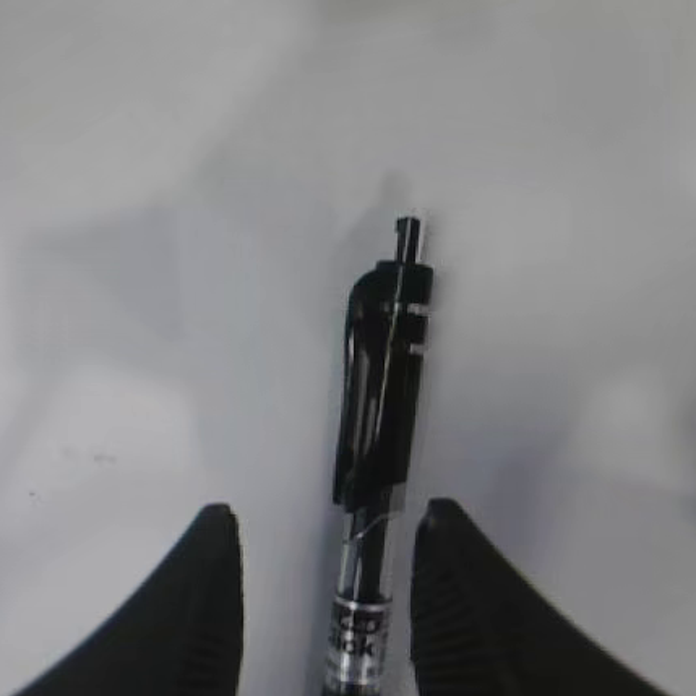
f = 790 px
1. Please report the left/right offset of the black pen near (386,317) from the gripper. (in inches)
Right by 0.5 inches
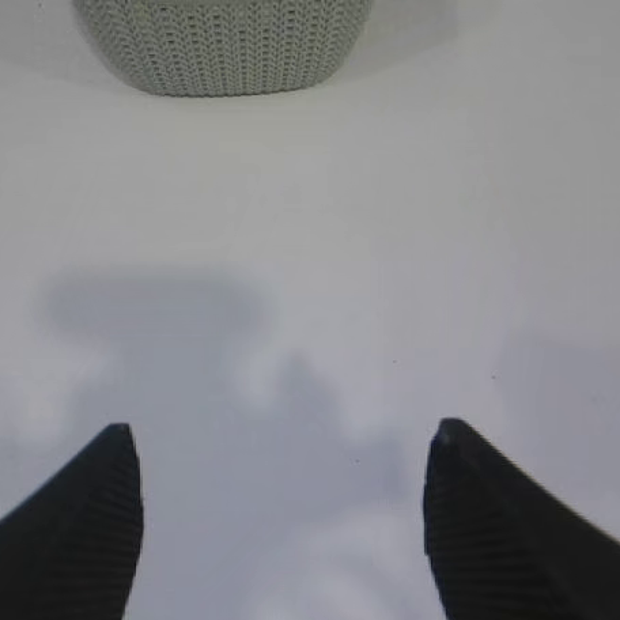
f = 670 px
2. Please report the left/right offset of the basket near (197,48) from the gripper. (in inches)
Left by 1.3 inches
